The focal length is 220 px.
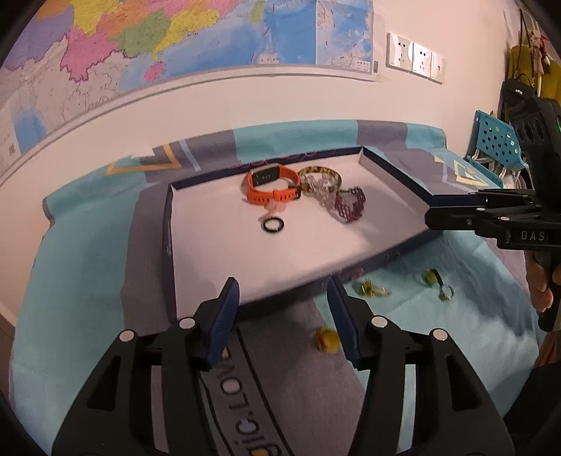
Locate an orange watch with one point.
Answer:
(270,186)

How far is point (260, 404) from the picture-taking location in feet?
0.341

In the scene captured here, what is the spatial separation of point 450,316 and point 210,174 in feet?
1.016

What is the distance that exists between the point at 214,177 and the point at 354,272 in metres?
0.202

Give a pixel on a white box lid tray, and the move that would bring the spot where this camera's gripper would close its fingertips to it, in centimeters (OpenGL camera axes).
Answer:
[217,246], offset (-6.3, 1.6, -7.3)

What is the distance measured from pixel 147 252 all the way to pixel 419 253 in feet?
0.953

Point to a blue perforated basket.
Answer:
[494,140]

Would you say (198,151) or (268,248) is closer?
(268,248)

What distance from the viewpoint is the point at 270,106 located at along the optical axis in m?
0.340

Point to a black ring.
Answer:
[272,225]

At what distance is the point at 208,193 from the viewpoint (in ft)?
0.865

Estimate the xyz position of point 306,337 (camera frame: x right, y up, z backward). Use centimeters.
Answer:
(1.8, -8.1, -14.2)

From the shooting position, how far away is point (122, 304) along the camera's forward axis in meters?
0.149

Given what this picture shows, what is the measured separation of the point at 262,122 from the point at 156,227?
0.839ft

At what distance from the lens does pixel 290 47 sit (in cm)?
27.5

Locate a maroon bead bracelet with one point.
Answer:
(349, 209)

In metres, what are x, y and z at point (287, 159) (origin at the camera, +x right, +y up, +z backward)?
(0.007, 0.092, -0.286)

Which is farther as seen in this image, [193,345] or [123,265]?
[123,265]

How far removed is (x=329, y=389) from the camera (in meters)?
0.112

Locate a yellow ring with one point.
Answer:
(328, 339)

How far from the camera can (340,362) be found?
126 millimetres

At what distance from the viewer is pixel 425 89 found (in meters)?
0.398

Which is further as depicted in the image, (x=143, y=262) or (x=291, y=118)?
(x=291, y=118)
